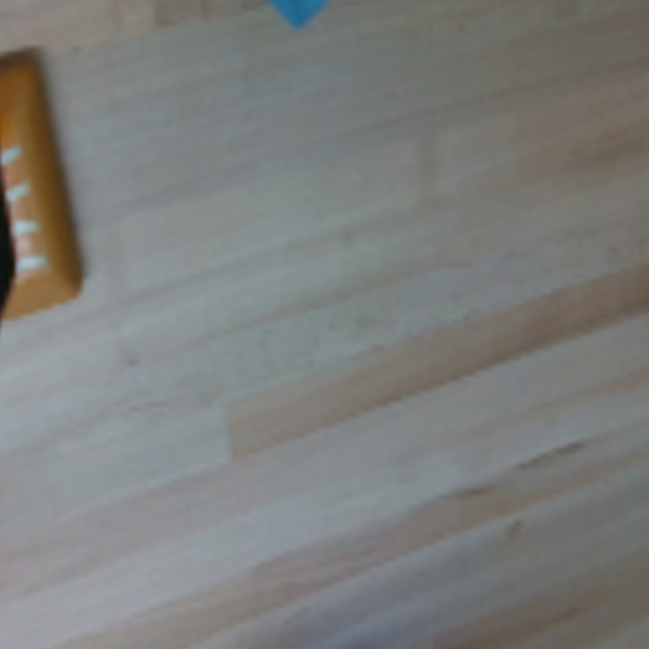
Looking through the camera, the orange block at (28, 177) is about 0.355 m away.
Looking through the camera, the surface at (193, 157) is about 0.397 m away.
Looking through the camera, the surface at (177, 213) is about 0.402 m away.
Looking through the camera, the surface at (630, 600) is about 0.613 m away.
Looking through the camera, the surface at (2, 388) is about 0.404 m away.
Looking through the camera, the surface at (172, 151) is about 0.393 m away.
